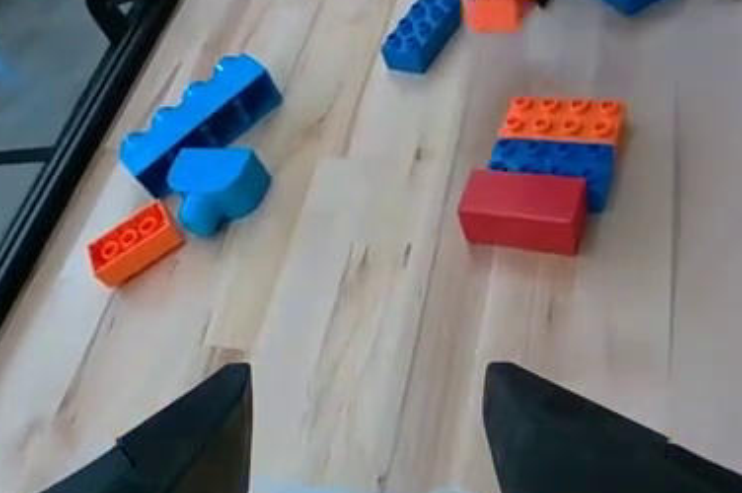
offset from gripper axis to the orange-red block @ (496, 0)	right by 0.10 m and up by 0.08 m
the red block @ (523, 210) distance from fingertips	0.25 m
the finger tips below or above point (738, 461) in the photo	above
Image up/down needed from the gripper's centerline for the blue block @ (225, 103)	up
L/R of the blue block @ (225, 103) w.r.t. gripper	left
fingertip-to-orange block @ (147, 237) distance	0.37 m
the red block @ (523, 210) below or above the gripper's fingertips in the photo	above
